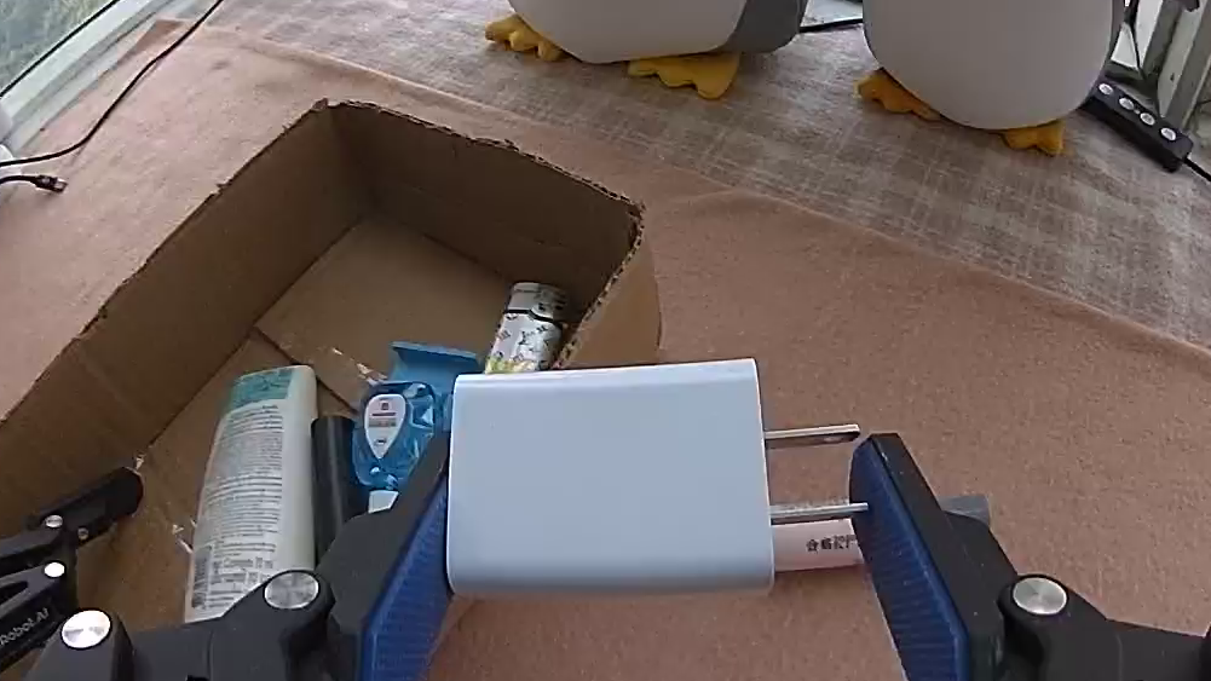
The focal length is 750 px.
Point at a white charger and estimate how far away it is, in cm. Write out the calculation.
Position in the image: (588, 479)
Opposite edges: (449, 483), (766, 474)
Size in pixels = sqrt((766 - 449)**2 + (483 - 474)**2) = 317 px
Physical size ~ 4.5 cm
Depth = focal length * physical size / size in pixels = 750 * 4.5 / 317 = 10.6 cm
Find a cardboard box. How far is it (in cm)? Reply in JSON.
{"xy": [373, 228], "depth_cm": 31.7}
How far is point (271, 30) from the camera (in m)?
0.476
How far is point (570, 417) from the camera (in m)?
0.105
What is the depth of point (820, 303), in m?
0.278
